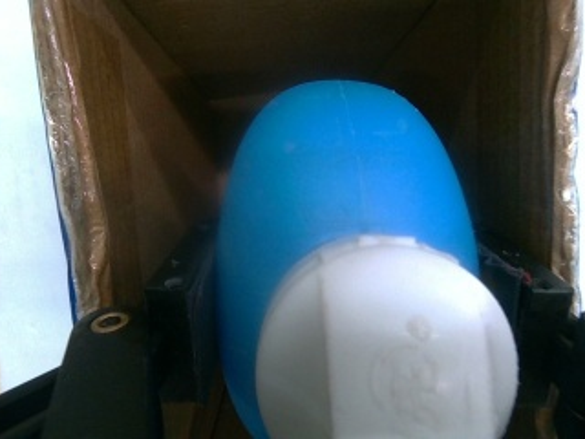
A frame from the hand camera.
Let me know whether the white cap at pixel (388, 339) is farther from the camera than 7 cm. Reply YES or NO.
NO.
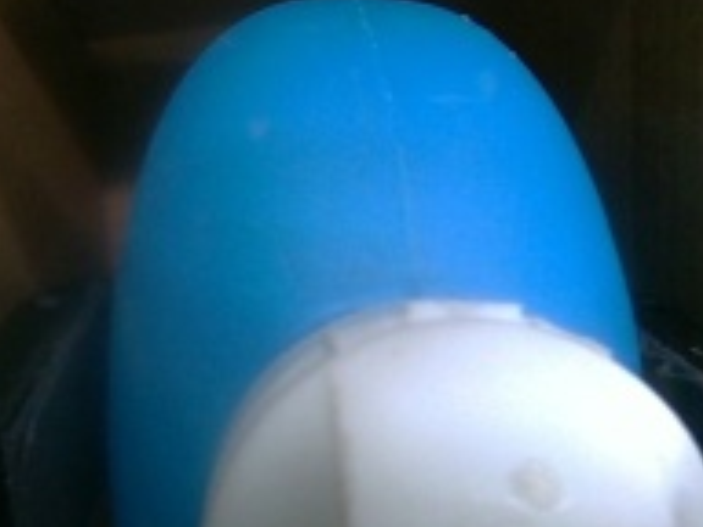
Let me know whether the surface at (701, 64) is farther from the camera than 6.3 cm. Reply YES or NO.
YES.
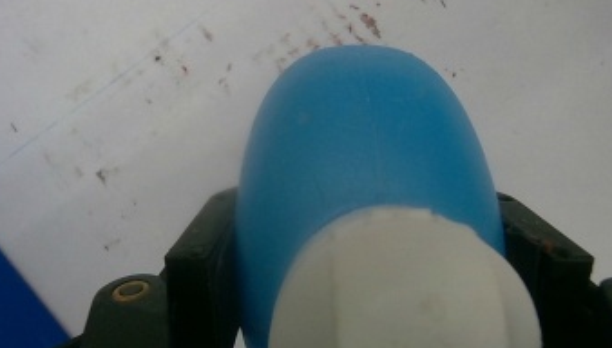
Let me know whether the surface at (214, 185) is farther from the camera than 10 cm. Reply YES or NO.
YES.
